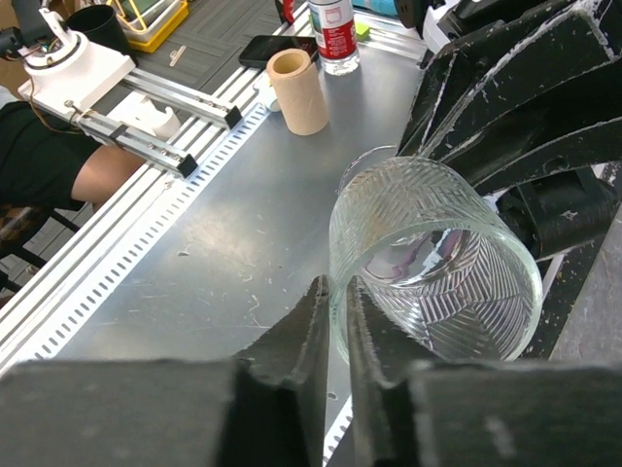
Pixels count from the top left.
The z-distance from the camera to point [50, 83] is 0.723 m.
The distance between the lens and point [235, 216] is 0.584 m.
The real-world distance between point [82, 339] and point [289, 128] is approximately 0.397 m.
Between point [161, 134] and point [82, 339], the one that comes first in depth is point [82, 339].
